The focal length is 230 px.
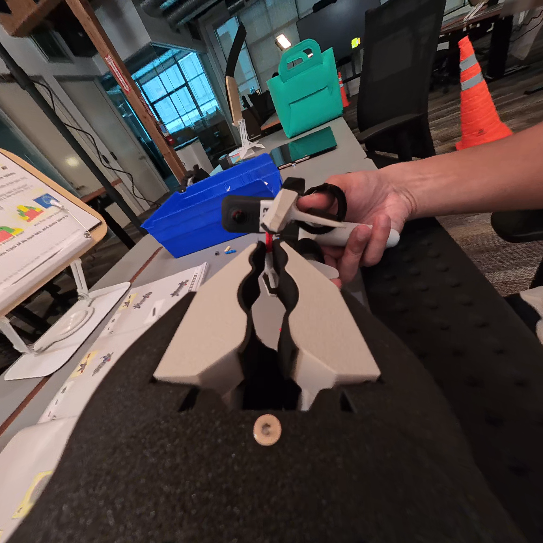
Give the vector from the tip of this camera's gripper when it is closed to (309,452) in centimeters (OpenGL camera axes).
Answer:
(0.8, -5.1, 10.6)

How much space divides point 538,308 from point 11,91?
18.303 ft

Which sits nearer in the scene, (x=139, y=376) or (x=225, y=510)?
(x=225, y=510)

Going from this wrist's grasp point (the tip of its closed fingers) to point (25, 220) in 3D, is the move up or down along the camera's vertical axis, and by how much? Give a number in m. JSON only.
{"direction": "up", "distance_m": 0.074}

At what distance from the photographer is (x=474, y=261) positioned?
3.379ft

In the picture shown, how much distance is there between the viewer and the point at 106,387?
0.061m

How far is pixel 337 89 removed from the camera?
1.060 metres

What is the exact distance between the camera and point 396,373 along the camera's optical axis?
0.065m

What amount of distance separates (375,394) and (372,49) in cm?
146.8

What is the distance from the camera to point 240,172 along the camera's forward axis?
603 millimetres

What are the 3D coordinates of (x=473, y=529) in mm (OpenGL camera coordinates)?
(33, -43, -38)

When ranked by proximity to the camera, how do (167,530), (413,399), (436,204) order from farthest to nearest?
(436,204) > (413,399) > (167,530)

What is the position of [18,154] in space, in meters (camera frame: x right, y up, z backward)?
(-3.603, 1.668, -3.241)

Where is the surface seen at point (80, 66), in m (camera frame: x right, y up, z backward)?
(-3.509, 3.759, -4.179)

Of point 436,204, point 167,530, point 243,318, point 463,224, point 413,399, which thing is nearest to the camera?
point 167,530

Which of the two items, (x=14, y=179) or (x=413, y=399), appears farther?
(x=14, y=179)

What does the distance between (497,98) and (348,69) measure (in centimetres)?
376.3

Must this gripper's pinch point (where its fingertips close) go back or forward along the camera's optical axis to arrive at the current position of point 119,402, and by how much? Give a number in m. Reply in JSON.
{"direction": "back", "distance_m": 0.095}

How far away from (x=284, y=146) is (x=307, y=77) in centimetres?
29.9

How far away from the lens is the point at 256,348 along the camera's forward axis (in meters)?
0.247

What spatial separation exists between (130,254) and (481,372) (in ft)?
2.663

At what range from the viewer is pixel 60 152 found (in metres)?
3.675

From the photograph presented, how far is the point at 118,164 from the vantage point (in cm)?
461.8

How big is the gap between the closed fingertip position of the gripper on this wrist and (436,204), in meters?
0.219

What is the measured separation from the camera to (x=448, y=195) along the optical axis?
249 mm

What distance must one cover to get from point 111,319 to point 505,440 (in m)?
0.527

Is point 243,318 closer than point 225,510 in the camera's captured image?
No
